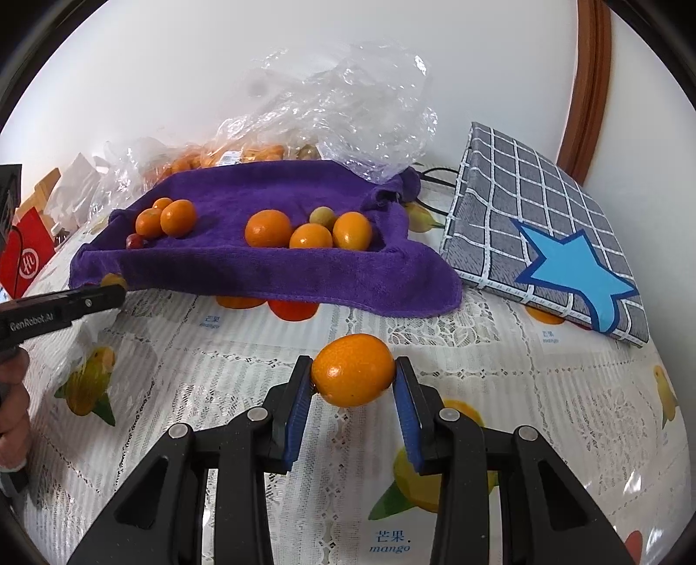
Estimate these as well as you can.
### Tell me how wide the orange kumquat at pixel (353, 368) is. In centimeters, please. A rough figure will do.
About 3 cm

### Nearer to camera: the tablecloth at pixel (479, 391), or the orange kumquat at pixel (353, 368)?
The orange kumquat

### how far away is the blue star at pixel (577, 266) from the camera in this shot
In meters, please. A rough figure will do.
About 0.19 m

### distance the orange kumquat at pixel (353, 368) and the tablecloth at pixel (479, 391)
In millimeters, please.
About 84 mm

